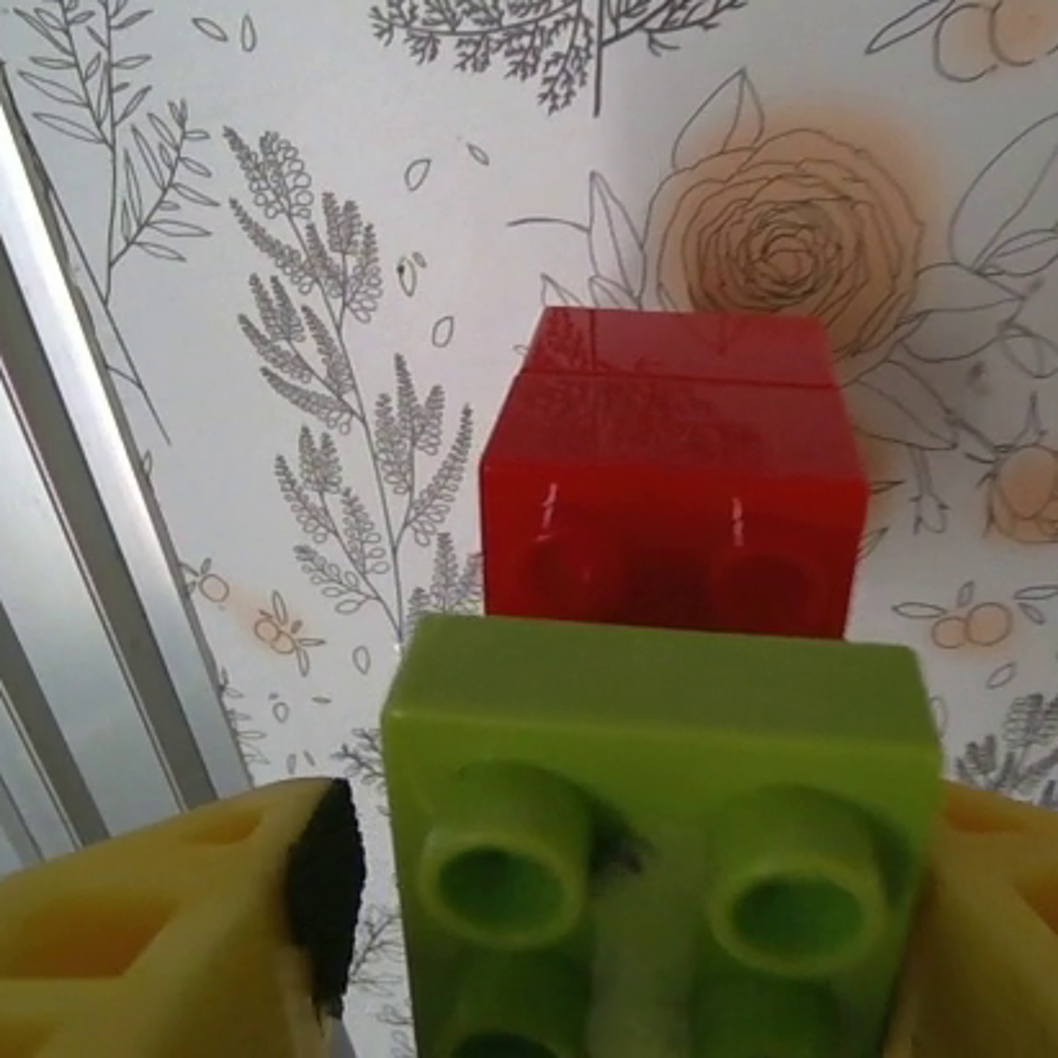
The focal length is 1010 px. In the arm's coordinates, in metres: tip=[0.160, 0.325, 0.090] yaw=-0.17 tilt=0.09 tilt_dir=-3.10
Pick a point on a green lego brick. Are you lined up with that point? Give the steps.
Green lego brick: at (662, 832)
Spot straight below the gripper: (599, 822)
Gap right in the image ≈ 0.006 m
Gap up in the image ≈ 0.015 m
Image right, in the arm's axes = (cos(yaw), sin(yaw)) = (cos(-0.17), sin(-0.17)) = (0.986, -0.169)
Image up, in the arm's axes = (-sin(yaw), cos(yaw)) = (0.169, 0.986)
Move = gap right × image right + gap up × image up = 0.006 × (0.986, -0.169) + 0.015 × (0.169, 0.986) = (0.008, 0.014) m
Goal = tip + move = (0.160, 0.325) + (0.008, 0.014) = (0.168, 0.339) m
Length of the move = √(0.008² + 0.014²) = 0.016 m
Lined up (within 0.02 m)? 0.016 < 0.02, so yes
